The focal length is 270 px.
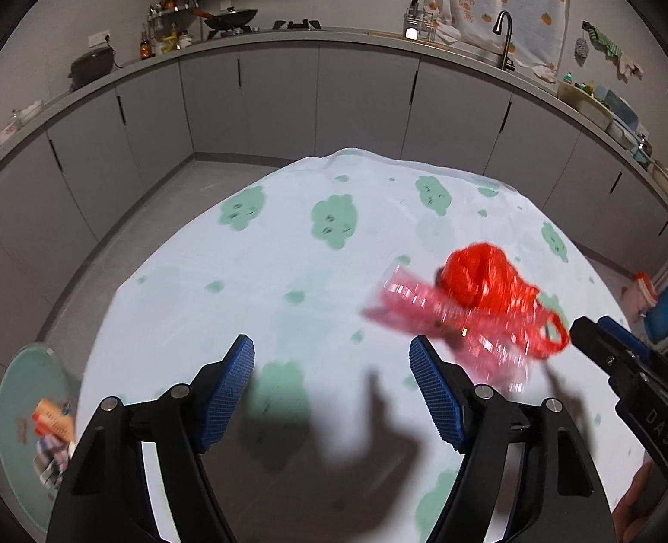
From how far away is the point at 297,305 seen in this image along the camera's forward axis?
193mm

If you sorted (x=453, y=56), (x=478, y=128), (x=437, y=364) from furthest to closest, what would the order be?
(x=478, y=128), (x=453, y=56), (x=437, y=364)

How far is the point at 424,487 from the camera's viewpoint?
0.380 feet

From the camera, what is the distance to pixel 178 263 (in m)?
0.200

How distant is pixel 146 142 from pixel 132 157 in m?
0.121

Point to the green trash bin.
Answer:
[16,424]

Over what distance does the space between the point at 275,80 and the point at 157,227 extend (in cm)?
91.3

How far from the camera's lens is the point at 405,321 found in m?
0.193

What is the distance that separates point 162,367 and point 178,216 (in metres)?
1.242

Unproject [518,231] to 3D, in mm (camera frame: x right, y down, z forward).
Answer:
(227, -49, 269)

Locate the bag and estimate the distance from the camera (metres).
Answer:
(491, 281), 0.175 metres

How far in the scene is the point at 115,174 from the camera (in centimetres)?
88.4

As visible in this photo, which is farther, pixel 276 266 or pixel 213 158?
pixel 213 158

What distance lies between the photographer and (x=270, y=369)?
0.161m

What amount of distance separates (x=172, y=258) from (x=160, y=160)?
140.5 centimetres

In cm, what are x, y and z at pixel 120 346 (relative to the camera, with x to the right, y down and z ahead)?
(-16.0, 5.6, 14.6)

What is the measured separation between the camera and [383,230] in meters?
0.253

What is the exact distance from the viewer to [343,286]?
209 millimetres

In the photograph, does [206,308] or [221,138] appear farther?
[221,138]
